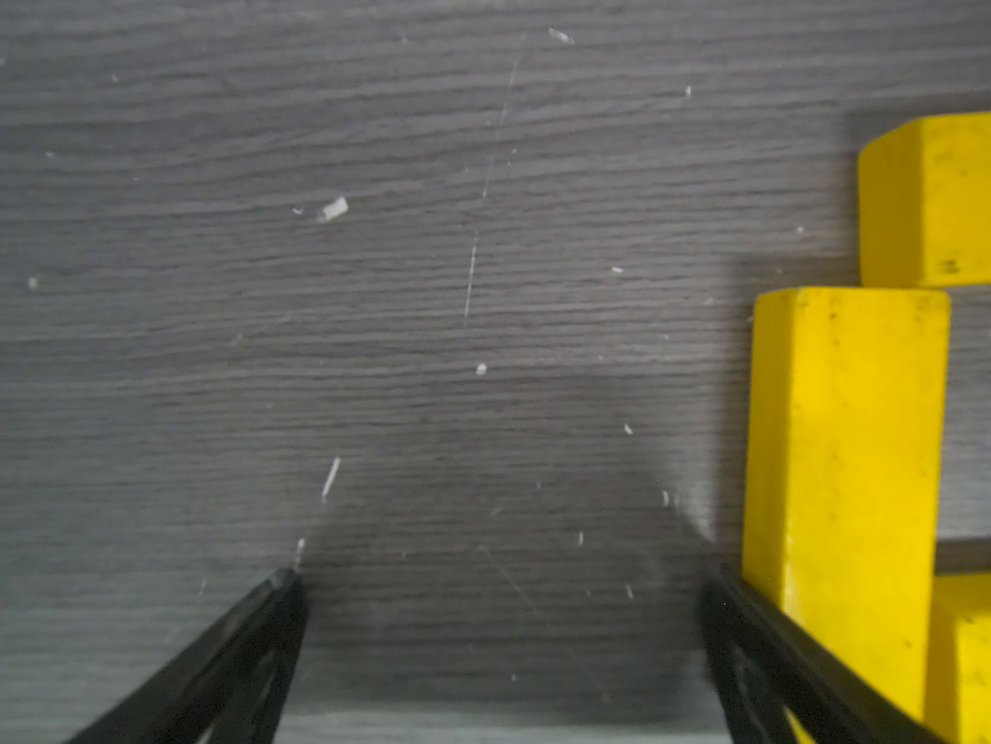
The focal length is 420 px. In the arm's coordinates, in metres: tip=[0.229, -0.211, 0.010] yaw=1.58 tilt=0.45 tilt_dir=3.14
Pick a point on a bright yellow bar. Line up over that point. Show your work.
Bright yellow bar: at (969, 181)
Spot straight below the gripper: (492, 592)
Error right in the image: about 0.089 m
Error up in the image: about 0.082 m
Image right, in the arm's axes = (cos(yaw), sin(yaw)) = (cos(1.58), sin(1.58)) = (-0.009, 1.000)
Image up, in the arm's axes = (-sin(yaw), cos(yaw)) = (-1.000, -0.009)
Move = error right * image right + error up * image up = 0.089 * (-0.009, 1.000) + 0.082 * (-1.000, -0.009) = (-0.083, 0.088) m
Target = tip + move = (0.229, -0.211) + (-0.083, 0.088) = (0.146, -0.123) m
Distance to move = sqrt((-0.083)^2 + 0.088^2) = 0.121 m
Lined up before the move (within 0.02 m)? 0.121 >= 0.02, so no
